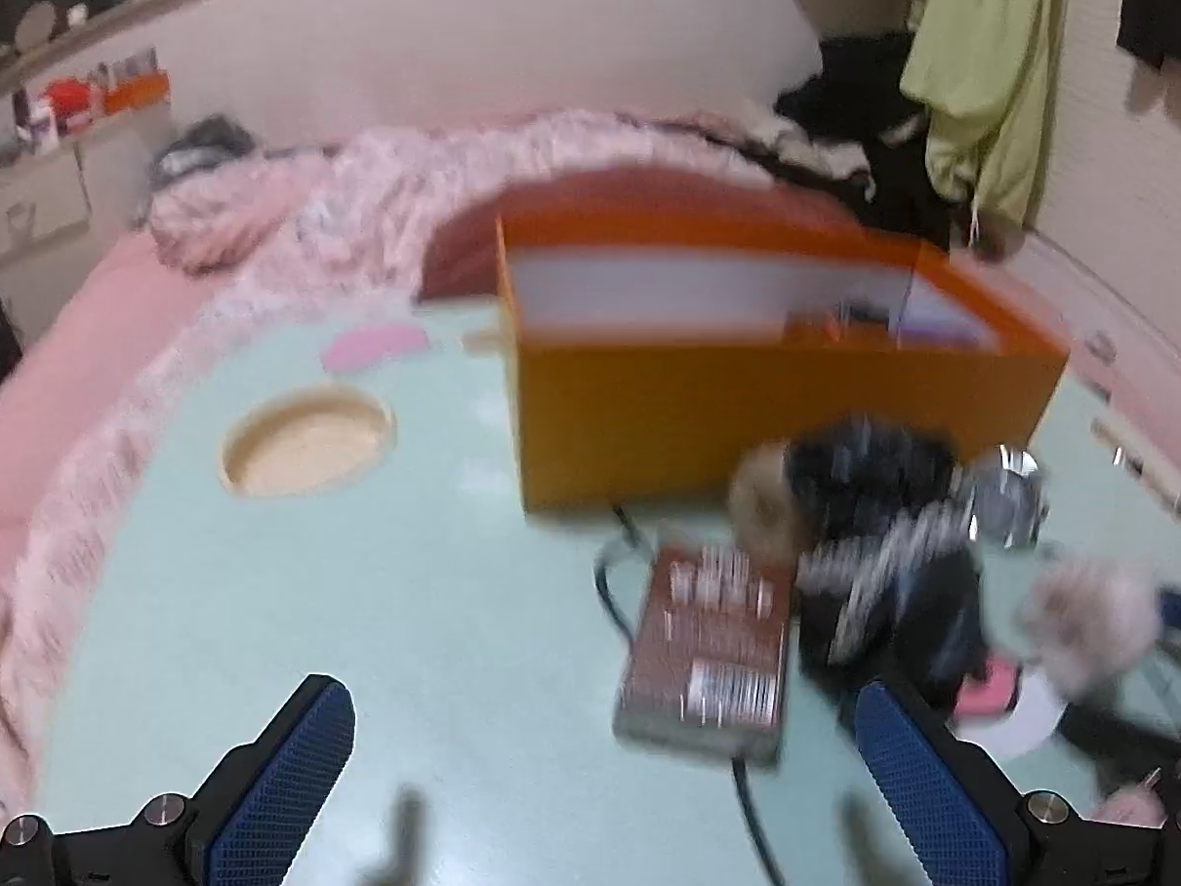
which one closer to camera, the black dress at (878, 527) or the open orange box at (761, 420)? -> black dress
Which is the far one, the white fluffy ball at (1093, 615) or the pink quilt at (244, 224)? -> pink quilt
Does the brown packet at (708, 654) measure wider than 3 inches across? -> nope
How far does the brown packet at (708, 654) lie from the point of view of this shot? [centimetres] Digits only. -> 14.5
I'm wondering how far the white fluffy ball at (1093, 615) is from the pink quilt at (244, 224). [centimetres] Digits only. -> 104.1
